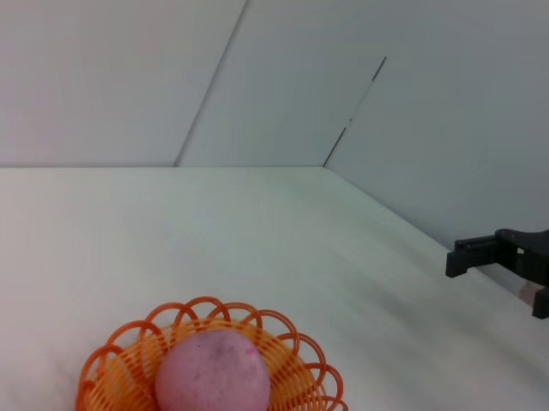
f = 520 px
> Please give distance of the spot at pixel [310, 30] from the spot at pixel [179, 387].
1. 851 millimeters
2. 499 millimeters
2.
> Where along the depth axis is the spot at pixel [271, 222], counting from the camera?
1. 426 millimeters
2. 604 millimeters
3. 1215 millimeters
4. 856 millimeters
2.
> Estimate the distance from the camera to the spot at pixel [179, 387].
1. 445 millimeters
2. 277 millimeters
3. 173 millimeters
4. 714 millimeters
2.
> Please tell me the depth of the spot at pixel [170, 229] as seen from the camera.
1. 1568 millimeters
2. 1058 millimeters
3. 482 millimeters
4. 715 millimeters
3.
> Estimate depth: the spot at pixel [310, 30].
1. 179 millimeters
2. 651 millimeters
3. 342 millimeters
2.
> how far is the spot at pixel [167, 187] from the spot at pixel [131, 169] in real life
1. 90 millimeters
2. 43 millimeters
3. 21 millimeters
2.
> In this picture, how far from the camera is the spot at pixel [167, 187]?
1. 557 millimeters
2. 1143 millimeters
3. 798 millimeters
1.
